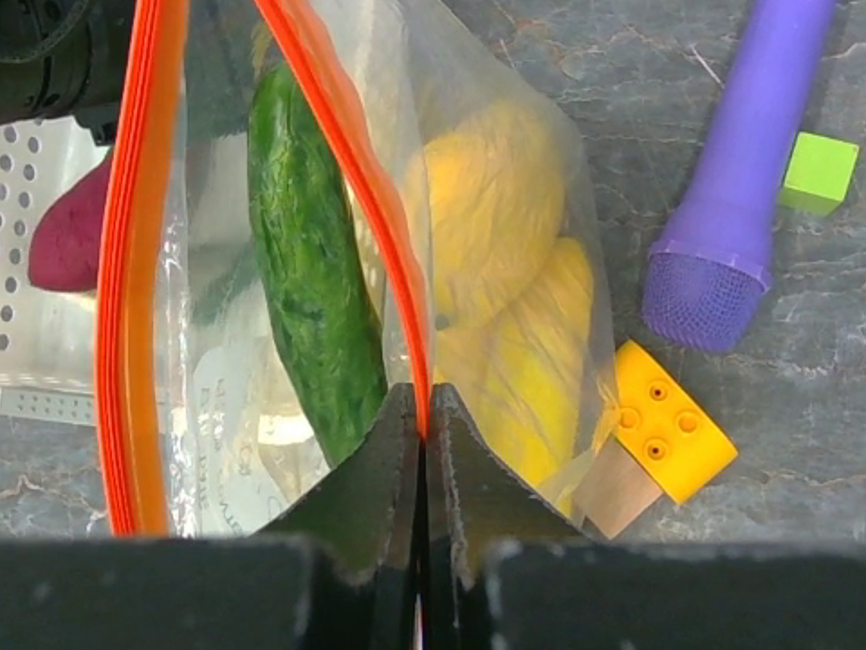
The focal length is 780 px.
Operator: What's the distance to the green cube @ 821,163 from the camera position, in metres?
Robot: approx. 0.32 metres
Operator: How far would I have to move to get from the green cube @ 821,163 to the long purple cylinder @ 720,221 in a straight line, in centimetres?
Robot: approx. 5 centimetres
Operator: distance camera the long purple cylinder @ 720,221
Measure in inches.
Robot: approx. 12 inches
